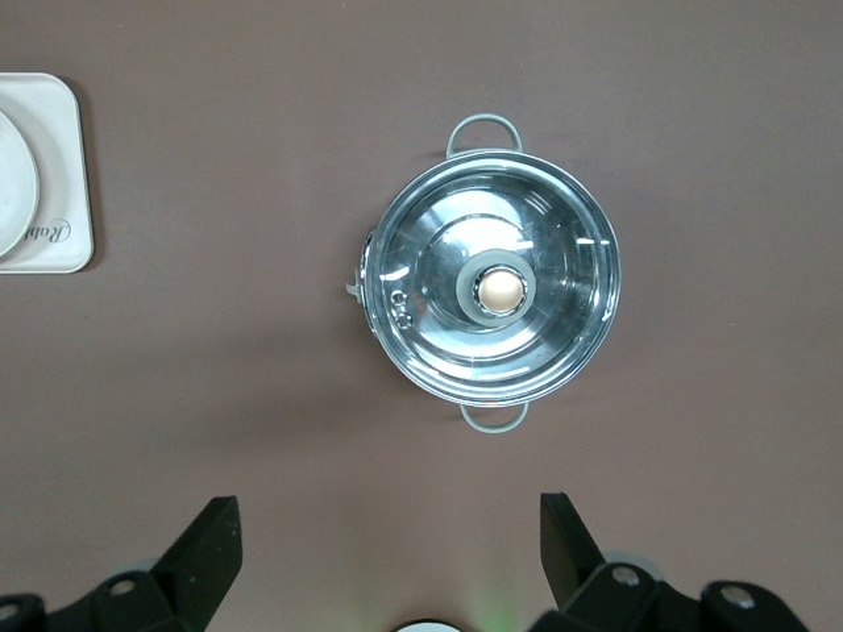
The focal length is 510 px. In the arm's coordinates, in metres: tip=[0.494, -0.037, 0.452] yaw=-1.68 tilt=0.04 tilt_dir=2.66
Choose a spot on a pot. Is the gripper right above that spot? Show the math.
Pot: at (440, 283)
Going straight down, the gripper lands at: (416, 321)
Offset right in the picture ≈ 0.026 m
Offset up in the picture ≈ 0.038 m
Picture right, in the arm's axes = (cos(yaw), sin(yaw)) = (cos(-1.68), sin(-1.68)) = (-0.109, -0.994)
Picture up, in the arm's axes = (-sin(yaw), cos(yaw)) = (0.994, -0.109)
Move = offset right × picture right + offset up × picture up = 0.026 × (-0.109, -0.994) + 0.038 × (0.994, -0.109) = (0.035, -0.030) m
Goal = tip + move = (0.494, -0.037) + (0.035, -0.030) = (0.529, -0.067) m
Length of the move = √(0.035² + (-0.030)²) = 0.046 m
Lined up (within 0.02 m)? 0.046 ≥ 0.02, so no
